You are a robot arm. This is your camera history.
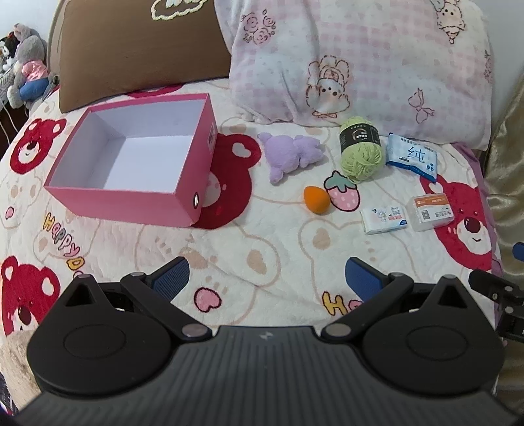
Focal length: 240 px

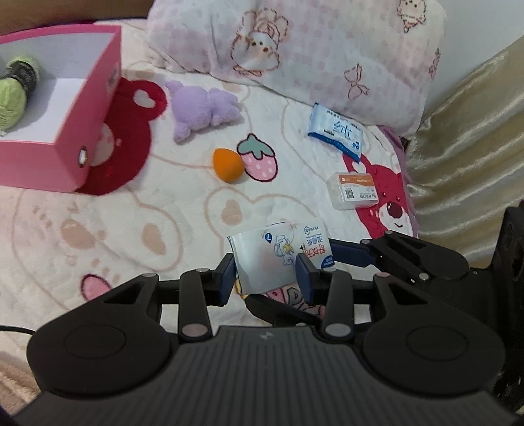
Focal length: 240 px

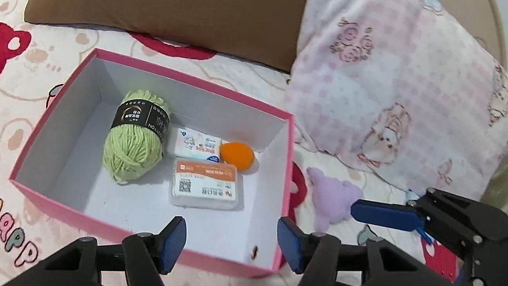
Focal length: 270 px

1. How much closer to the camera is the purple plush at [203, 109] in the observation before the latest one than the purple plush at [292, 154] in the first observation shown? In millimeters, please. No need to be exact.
94 millimetres
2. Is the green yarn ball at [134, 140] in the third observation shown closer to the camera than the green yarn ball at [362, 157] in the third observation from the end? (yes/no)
Yes
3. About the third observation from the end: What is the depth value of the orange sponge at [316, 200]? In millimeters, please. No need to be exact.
382 millimetres
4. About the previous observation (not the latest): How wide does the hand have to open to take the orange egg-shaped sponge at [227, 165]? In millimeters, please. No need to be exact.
42 millimetres
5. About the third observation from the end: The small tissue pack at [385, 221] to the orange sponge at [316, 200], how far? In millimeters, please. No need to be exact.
123 millimetres
